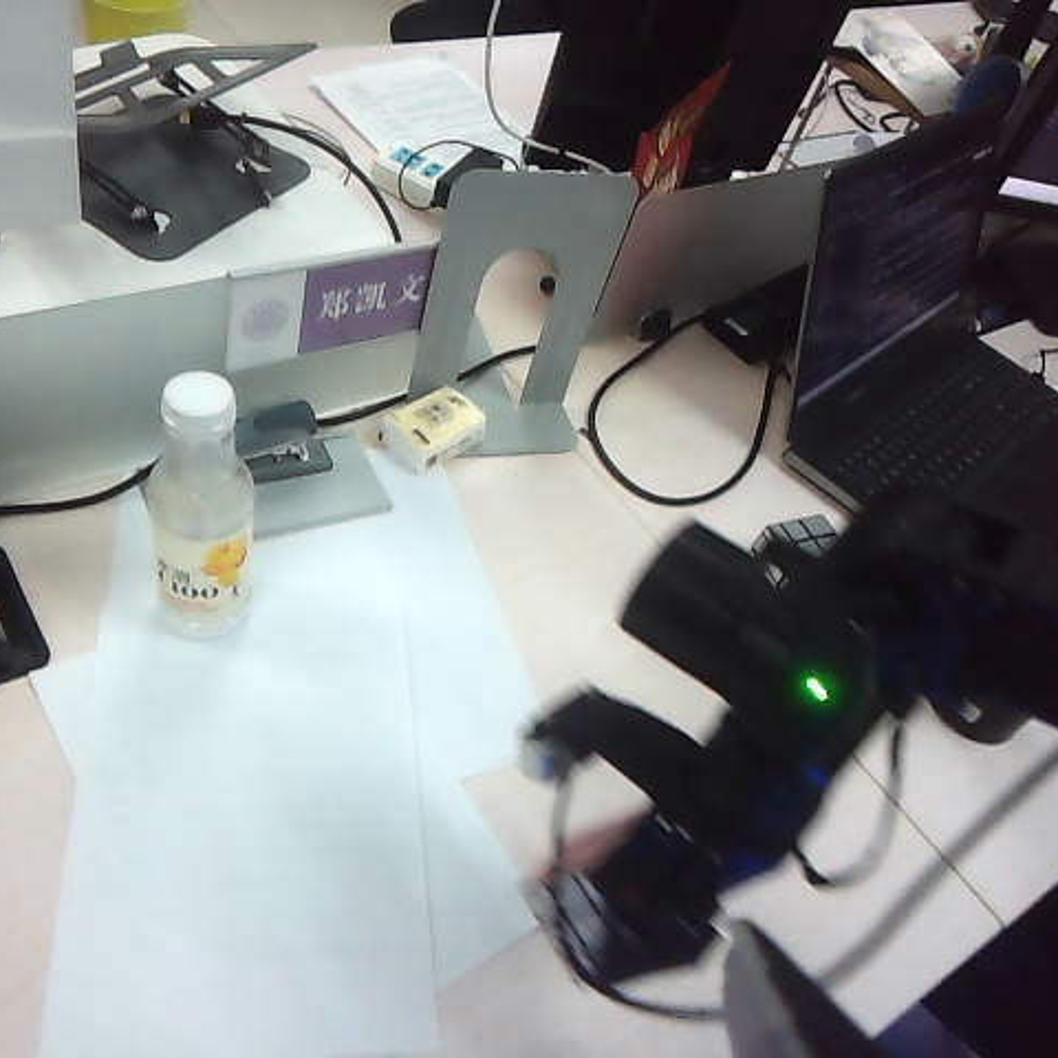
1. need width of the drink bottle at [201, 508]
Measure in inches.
That'd be about 2.6 in.
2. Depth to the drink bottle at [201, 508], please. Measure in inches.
About 24.0 in.
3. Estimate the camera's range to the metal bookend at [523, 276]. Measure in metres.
It's roughly 1.069 m from the lens.
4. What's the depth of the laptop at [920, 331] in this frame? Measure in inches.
Maybe 41.6 in.
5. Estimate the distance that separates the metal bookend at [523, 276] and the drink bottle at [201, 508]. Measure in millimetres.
Somewhere around 579 mm.
